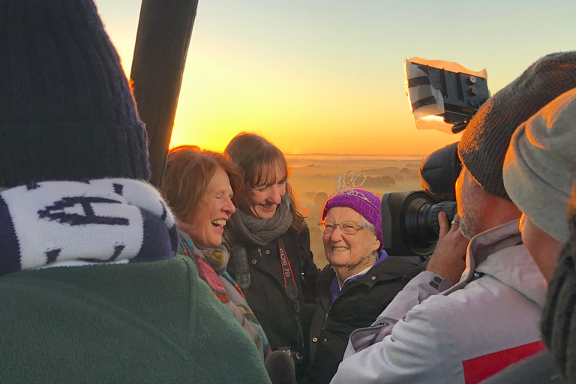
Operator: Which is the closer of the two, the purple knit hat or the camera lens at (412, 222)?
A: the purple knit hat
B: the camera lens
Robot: B
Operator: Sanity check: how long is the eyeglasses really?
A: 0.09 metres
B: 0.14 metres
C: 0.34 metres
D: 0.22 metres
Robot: B
